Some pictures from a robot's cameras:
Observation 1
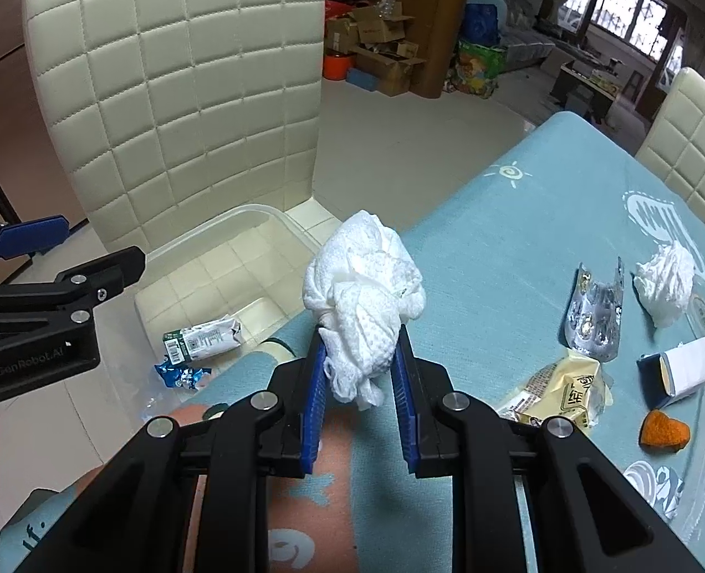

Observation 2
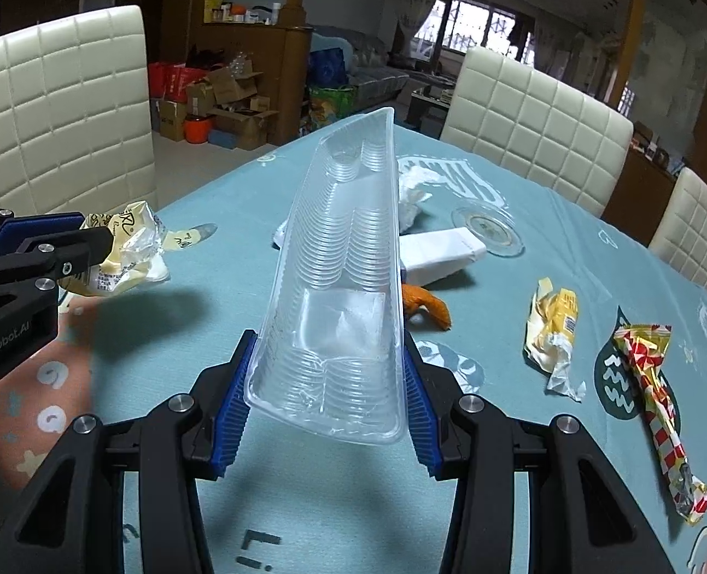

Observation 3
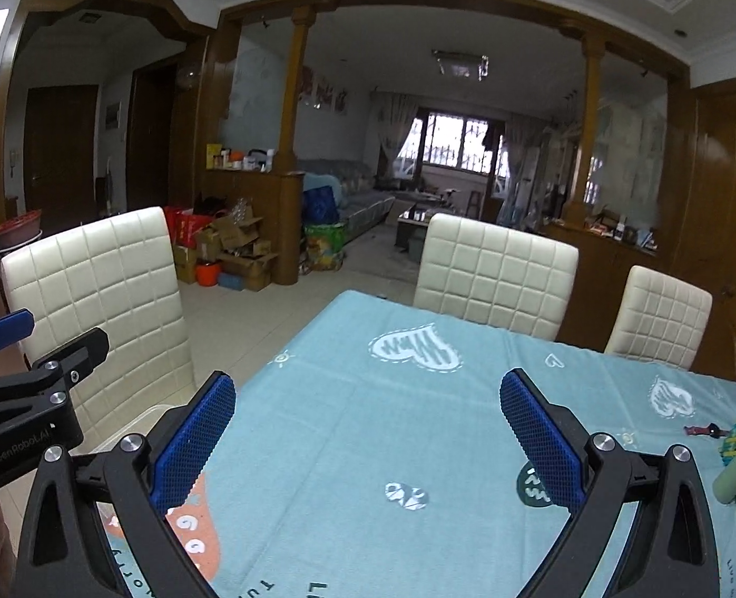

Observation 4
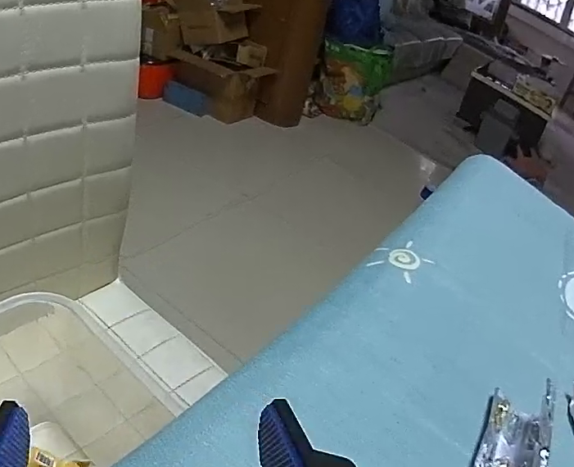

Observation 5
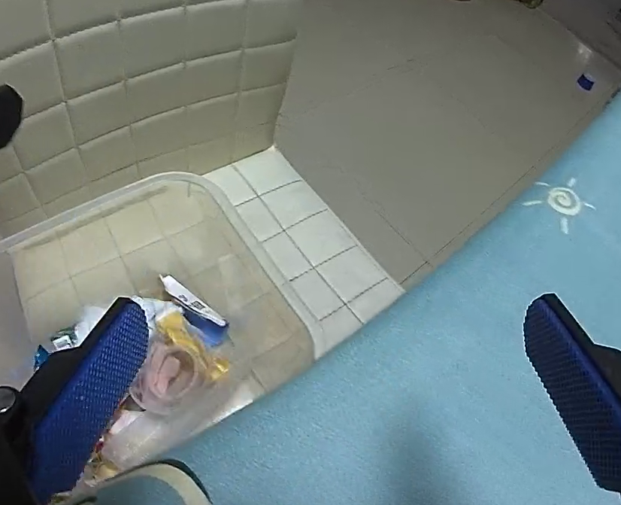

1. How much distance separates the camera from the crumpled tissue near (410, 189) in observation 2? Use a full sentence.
The depth of the crumpled tissue near (410, 189) in observation 2 is 10.3 inches.
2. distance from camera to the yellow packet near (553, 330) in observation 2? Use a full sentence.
The yellow packet near (553, 330) in observation 2 sits 8.4 inches from the camera.
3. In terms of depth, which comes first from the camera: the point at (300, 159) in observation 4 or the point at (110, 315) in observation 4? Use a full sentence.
For the point at (300, 159) in observation 4 versus the point at (110, 315) in observation 4, closer to the camera is the point at (110, 315) in observation 4.
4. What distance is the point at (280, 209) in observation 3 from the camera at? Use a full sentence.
Seen from the camera, the point at (280, 209) in observation 3 lies at a depth of 87.7 inches.
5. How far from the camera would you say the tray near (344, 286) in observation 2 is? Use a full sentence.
From the lens, the tray near (344, 286) in observation 2 is about 5.7 inches away.
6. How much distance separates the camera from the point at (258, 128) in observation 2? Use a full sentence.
The depth of the point at (258, 128) in observation 2 is 78.8 inches.
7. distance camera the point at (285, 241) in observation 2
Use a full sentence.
Along the camera's viewing axis, the point at (285, 241) in observation 2 is 6.2 inches out.
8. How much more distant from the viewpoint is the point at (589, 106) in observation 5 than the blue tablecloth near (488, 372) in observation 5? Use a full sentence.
The front-to-back separation from the blue tablecloth near (488, 372) in observation 5 back to the point at (589, 106) in observation 5 is 56.9 inches.
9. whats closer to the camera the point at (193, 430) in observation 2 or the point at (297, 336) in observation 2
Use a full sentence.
The nearer to the camera, of the point at (193, 430) in observation 2 and the point at (297, 336) in observation 2, is the point at (193, 430) in observation 2.
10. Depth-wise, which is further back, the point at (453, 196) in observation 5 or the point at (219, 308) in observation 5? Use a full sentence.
Of the point at (453, 196) in observation 5 and the point at (219, 308) in observation 5, the more remote from the camera is the point at (453, 196) in observation 5.
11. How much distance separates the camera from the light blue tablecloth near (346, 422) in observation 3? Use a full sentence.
The estimated depth of the light blue tablecloth near (346, 422) in observation 3 from the camera is 15.8 inches.
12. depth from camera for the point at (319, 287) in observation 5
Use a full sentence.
The picture puts the point at (319, 287) in observation 5 at a depth of 21.2 inches.
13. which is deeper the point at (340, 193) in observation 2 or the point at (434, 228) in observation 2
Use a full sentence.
Checking the point at (340, 193) in observation 2 against the point at (434, 228) in observation 2, the farther from the camera turns out to be the point at (434, 228) in observation 2.
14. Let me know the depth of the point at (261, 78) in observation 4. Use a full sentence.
By my estimate, the point at (261, 78) in observation 4 is 87.5 inches from the camera.
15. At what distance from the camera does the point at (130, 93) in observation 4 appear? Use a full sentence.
Looking through the camera, the point at (130, 93) in observation 4 is about 19.3 inches away.
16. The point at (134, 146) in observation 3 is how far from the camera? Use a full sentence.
Measured from the camera, the point at (134, 146) in observation 3 is 97.8 inches away.
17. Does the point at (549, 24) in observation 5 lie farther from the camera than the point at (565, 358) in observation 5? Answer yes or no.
yes
